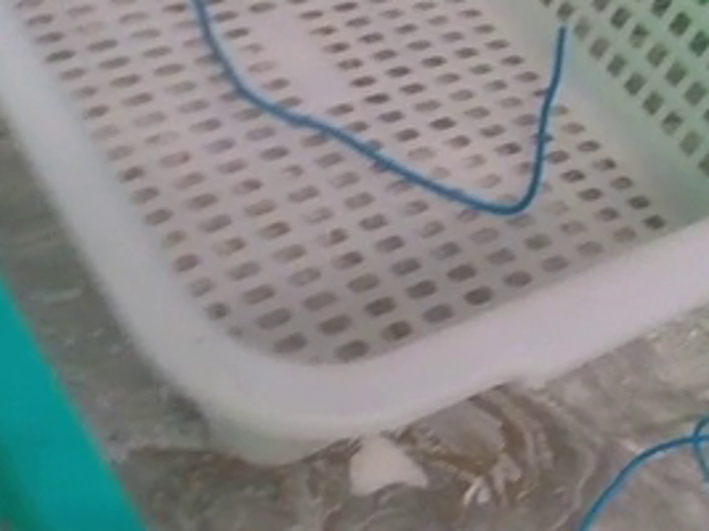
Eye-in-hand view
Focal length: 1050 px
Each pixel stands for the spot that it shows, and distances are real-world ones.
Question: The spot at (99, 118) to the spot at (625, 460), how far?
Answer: 0.196 m

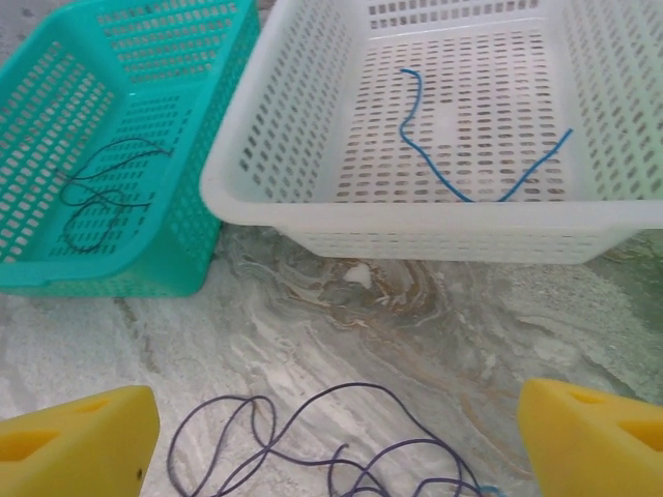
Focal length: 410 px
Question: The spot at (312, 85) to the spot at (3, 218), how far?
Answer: 0.307 m

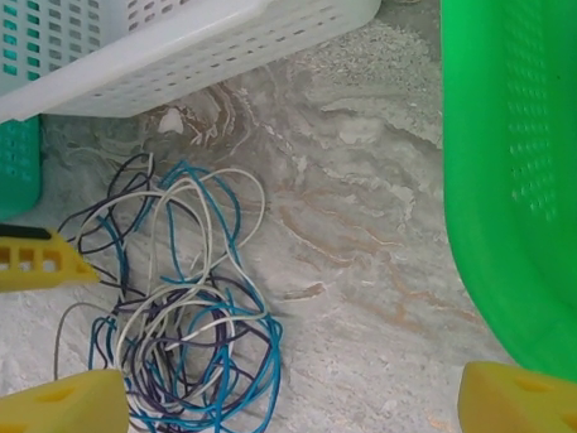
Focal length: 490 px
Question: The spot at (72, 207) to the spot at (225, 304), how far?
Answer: 0.153 m

